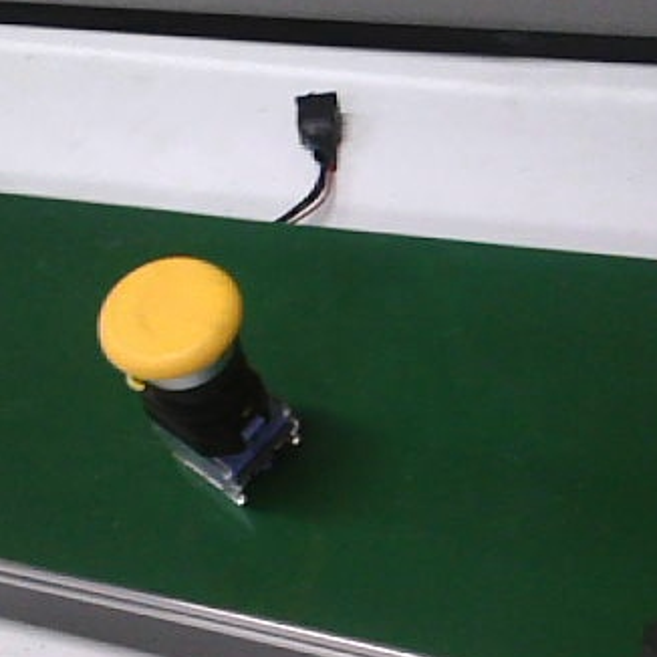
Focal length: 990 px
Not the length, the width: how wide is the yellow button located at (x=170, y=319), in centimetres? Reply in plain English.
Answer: A grasp on the yellow button located at (x=170, y=319) requires a jaw opening of about 3.4 cm.
